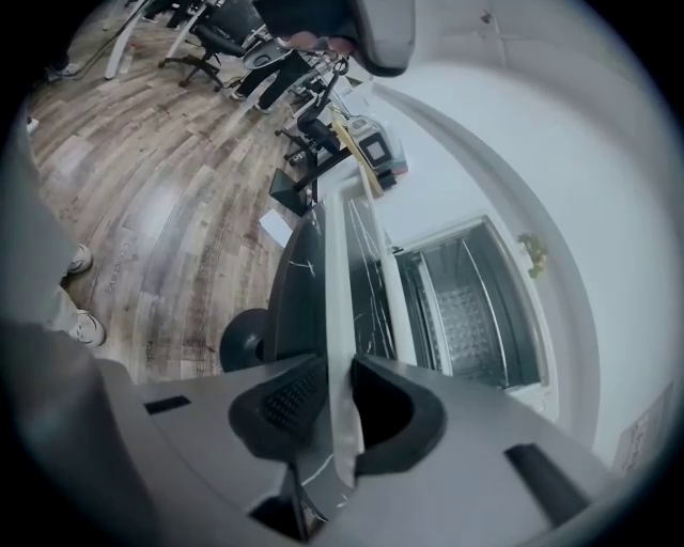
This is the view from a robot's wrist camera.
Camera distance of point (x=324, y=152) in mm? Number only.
1841
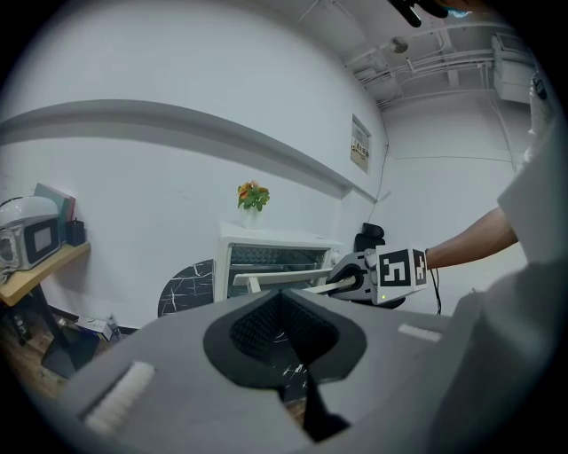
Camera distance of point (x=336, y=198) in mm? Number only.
1305
